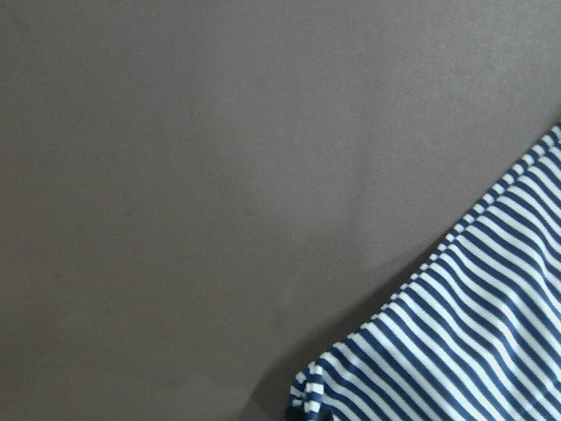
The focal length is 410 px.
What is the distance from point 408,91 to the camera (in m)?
0.171

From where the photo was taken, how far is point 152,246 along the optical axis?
0.520ft

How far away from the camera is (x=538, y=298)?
0.561 ft

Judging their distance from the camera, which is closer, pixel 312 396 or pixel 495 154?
pixel 312 396

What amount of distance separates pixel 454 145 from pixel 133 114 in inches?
5.20

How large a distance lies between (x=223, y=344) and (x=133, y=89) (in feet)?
0.346

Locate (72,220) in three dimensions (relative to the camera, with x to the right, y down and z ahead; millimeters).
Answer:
(-79, 3, 154)

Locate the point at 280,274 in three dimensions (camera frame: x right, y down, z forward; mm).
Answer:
(0, 25, 166)

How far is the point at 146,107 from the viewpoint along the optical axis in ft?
0.514

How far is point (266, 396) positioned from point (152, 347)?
0.050 meters

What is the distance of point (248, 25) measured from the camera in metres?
0.161

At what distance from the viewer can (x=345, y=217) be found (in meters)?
0.169

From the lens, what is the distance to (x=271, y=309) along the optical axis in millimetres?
166

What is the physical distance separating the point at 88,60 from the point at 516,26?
0.177m

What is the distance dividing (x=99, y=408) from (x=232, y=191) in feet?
0.323

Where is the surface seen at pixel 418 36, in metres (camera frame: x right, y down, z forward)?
(0.058, -0.074, 0.170)

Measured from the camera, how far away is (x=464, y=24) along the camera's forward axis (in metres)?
0.173

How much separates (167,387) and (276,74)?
132 mm

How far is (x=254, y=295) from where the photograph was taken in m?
0.165

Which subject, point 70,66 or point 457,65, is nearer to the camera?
point 70,66
